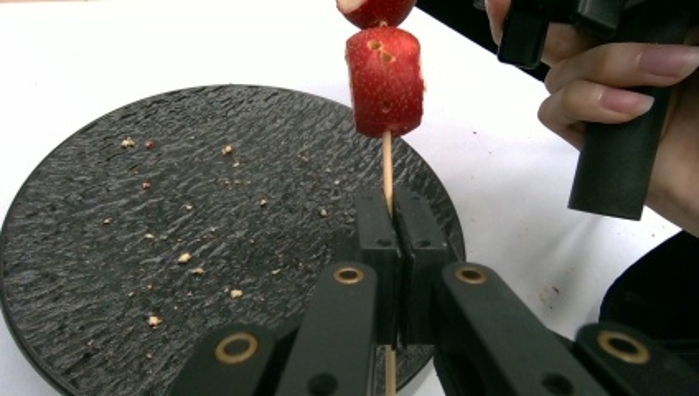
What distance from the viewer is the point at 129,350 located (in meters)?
0.125

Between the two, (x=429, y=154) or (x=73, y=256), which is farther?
(x=429, y=154)

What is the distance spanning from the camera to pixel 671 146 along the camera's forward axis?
0.426ft

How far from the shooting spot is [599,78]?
0.125 meters

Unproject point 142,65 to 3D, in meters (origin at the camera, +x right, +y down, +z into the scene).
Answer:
(-0.159, -0.102, 0.272)

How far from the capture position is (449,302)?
0.220 feet

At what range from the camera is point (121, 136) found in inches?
7.55

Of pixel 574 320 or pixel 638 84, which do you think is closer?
pixel 638 84

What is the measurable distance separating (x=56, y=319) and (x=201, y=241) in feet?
0.197

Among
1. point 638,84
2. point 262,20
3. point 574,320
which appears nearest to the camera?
point 638,84

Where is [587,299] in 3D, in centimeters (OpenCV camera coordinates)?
(14.2, 6.0, 21.2)

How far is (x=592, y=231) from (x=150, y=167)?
11.48 inches

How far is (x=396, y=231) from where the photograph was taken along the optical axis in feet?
0.308

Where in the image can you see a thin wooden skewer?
[388,170]

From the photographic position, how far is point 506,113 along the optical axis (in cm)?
35.4

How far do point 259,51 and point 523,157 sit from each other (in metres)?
0.252

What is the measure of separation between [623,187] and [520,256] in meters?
0.106

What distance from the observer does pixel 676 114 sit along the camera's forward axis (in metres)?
0.129
